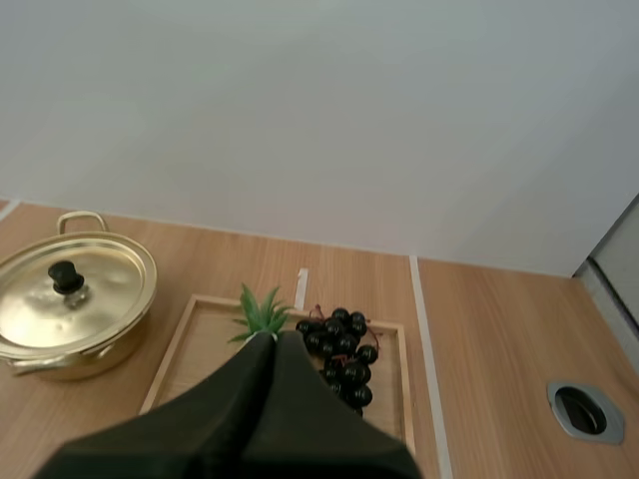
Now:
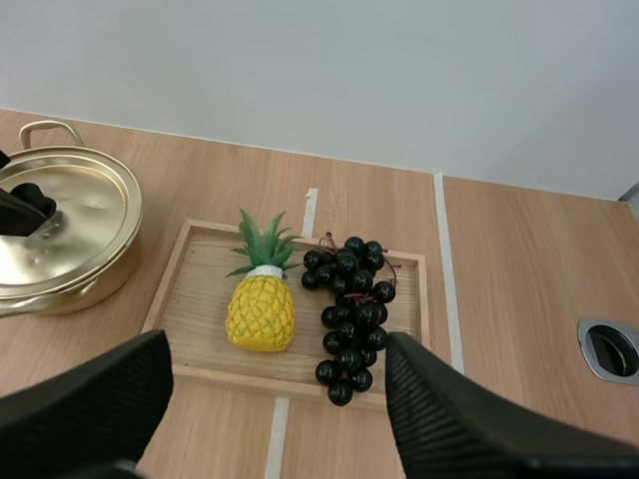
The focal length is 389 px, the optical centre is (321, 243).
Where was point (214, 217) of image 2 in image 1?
[216, 293]
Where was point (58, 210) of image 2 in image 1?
[85, 284]
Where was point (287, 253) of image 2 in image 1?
[281, 321]
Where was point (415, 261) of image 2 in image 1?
[395, 330]
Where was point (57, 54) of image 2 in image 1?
[93, 160]
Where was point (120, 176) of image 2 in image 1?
[139, 256]
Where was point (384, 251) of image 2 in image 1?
[367, 321]
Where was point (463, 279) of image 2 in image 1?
[440, 347]
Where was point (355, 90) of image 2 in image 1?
[338, 187]
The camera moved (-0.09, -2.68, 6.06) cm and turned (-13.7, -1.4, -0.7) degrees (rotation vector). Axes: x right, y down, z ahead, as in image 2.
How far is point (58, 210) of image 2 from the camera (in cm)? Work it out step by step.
Same point in image 1: (85, 284)
Lens distortion: small
Without the rotation = (85, 284) rotated by (13.7, 1.4, 0.7) degrees = (97, 188)
Disparity in x = 97 - 58 = 39 px
Pixels from centre = 97 - 321 = -224 px
Depth = (focal length * move right - pixels from centre * move ahead) / disparity = (389 * (-0.09) - (-224) * 6.06) / 39 = (-35.01 - (-1357.44)) / 39 = 1322.43 / 39 = 33.9 cm
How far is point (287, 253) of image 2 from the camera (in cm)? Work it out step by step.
Same point in image 1: (281, 321)
Lens distortion: small
Without the rotation = (281, 321) rotated by (13.7, 1.4, 0.7) degrees = (291, 226)
Disparity in y = 226 - 253 = -27 px
Pixels from centre = 226 - 243 = -17 px
Depth = (focal length * move down - pixels from centre * move ahead) / disparity = (389 * (-2.68) - (-17) * 6.06) / (-27) = (-1042.52 - (-103.02)) / (-27) = -939.5 / (-27) = 34.8 cm
